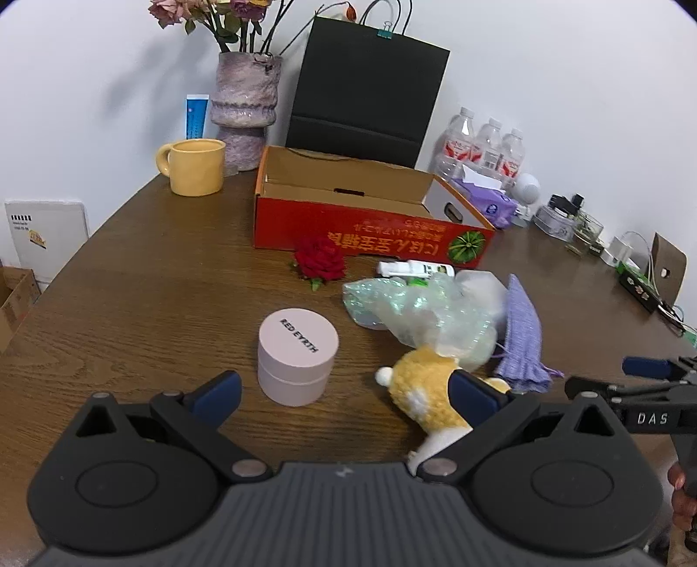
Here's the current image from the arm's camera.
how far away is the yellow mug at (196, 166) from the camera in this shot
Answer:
About 0.437 metres
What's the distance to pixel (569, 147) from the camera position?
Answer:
About 0.675 metres
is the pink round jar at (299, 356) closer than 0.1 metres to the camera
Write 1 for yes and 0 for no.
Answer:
0
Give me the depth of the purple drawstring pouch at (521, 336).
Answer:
About 0.293 metres
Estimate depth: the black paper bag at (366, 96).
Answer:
About 0.509 metres
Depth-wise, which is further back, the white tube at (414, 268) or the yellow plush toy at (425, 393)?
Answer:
The white tube
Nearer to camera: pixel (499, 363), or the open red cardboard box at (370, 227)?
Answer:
Pixel (499, 363)
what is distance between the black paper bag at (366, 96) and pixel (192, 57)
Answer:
About 0.401 metres
